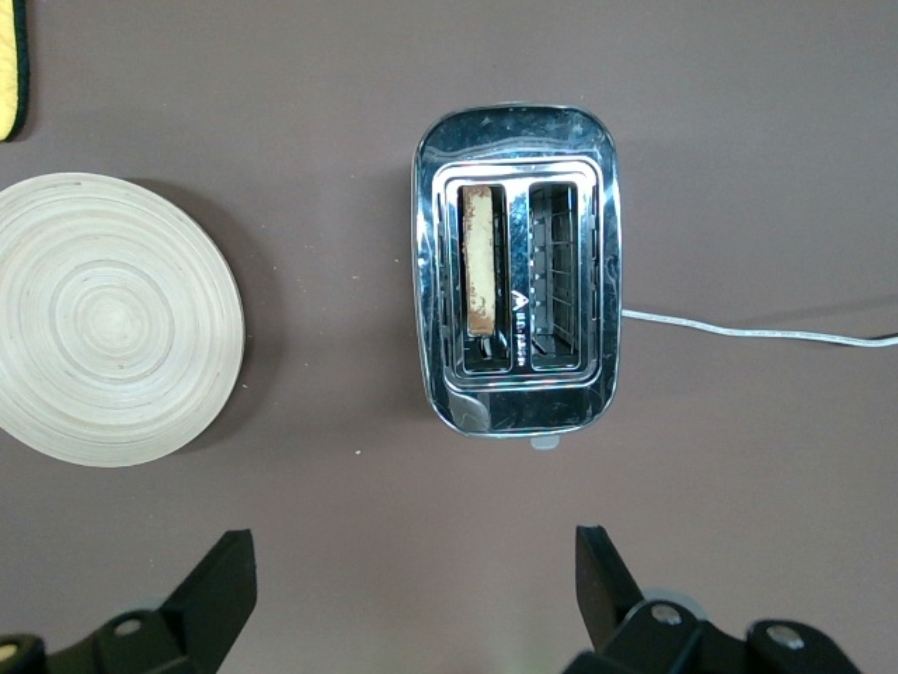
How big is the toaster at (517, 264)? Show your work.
Real span ≈ 24.5 cm
Edges: (517, 104), (517, 435)
Apparent span = 435 - 104 = 331 px
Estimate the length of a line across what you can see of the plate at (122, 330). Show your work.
Real span ≈ 29.8 cm
Edges: (122, 180), (122, 465)
Apparent span = 465 - 180 = 285 px
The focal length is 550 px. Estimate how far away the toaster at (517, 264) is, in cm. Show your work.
Distance from the camera = focal length * real span / apparent span = 550 * 24.5 / 331 = 40.7 cm
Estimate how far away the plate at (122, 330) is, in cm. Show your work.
Distance from the camera = focal length * real span / apparent span = 550 * 29.8 / 285 = 57.5 cm
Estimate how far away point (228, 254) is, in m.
0.576
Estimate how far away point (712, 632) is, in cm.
10.5
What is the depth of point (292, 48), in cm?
54.0
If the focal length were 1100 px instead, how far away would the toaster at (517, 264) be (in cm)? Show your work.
Distance from the camera = focal length * real span / apparent span = 1100 * 24.5 / 331 = 81.4 cm
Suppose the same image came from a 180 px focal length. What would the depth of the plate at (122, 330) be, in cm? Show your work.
Distance from the camera = focal length * real span / apparent span = 180 * 29.8 / 285 = 18.8 cm
